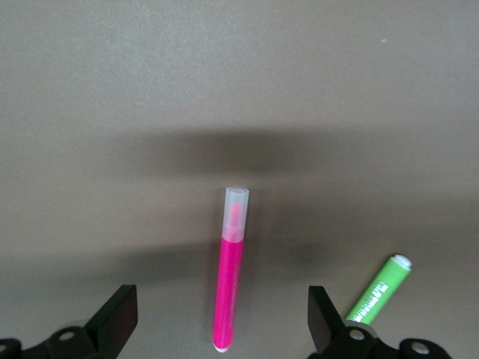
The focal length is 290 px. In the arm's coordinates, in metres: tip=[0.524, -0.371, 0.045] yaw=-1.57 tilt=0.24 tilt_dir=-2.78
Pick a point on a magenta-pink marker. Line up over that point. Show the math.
Magenta-pink marker: at (230, 277)
Where the gripper would land: (221, 252)
Offset right in the image: about 0.005 m
Offset up in the image: about -0.020 m
Image right, in the arm's axes = (cos(yaw), sin(yaw)) = (cos(-1.57), sin(-1.57)) = (0.001, -1.000)
Image up, in the arm's axes = (-sin(yaw), cos(yaw)) = (1.000, 0.001)
Move = offset right * image right + offset up * image up = 0.005 * (0.001, -1.000) + (-0.020) * (1.000, 0.001) = (-0.020, -0.005) m
Goal = tip + move = (0.524, -0.371) + (-0.020, -0.005) = (0.504, -0.376) m
Distance to move = sqrt((-0.020)^2 + (-0.005)^2) = 0.021 m
Lined up to begin with (within 0.02 m)? 0.021 >= 0.02, so no
